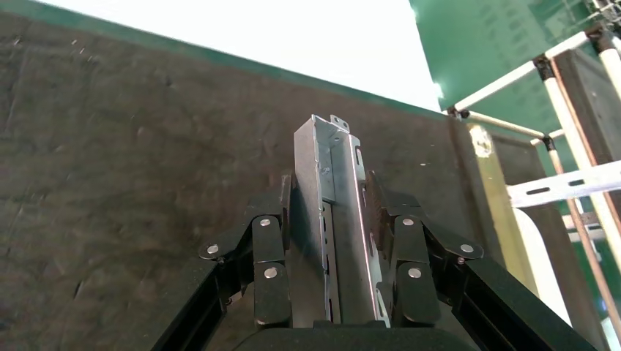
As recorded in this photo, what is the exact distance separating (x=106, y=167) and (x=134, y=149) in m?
0.01

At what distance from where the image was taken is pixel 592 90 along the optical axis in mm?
832

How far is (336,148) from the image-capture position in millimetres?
176

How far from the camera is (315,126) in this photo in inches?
6.78

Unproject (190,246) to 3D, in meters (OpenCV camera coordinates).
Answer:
(-0.061, 0.034, 0.159)

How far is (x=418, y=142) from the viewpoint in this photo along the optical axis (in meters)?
0.28

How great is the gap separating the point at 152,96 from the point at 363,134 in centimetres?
14.9

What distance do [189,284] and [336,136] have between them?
0.11 meters

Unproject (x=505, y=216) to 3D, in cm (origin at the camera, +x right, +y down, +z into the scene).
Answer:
(19.0, 3.6, 30.9)

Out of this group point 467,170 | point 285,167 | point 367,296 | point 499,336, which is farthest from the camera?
point 467,170

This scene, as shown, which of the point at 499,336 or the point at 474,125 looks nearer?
the point at 499,336

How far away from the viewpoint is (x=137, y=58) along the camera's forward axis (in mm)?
169

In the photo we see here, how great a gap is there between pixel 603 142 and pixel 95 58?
3.152ft

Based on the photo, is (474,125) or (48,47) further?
(474,125)

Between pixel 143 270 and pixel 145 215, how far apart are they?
0.084 feet

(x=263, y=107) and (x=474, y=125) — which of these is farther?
(x=474, y=125)

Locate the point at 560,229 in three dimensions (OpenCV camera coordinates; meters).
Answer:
(0.996, 0.203, 1.261)

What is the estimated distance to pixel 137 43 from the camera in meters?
0.17

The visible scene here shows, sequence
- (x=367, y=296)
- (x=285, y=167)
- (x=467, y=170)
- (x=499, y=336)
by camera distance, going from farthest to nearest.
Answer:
1. (x=467, y=170)
2. (x=285, y=167)
3. (x=367, y=296)
4. (x=499, y=336)

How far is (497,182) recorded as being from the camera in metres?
0.32

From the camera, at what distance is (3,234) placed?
124 mm

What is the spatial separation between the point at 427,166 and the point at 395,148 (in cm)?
3.9

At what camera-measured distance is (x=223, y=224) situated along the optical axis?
0.562 ft
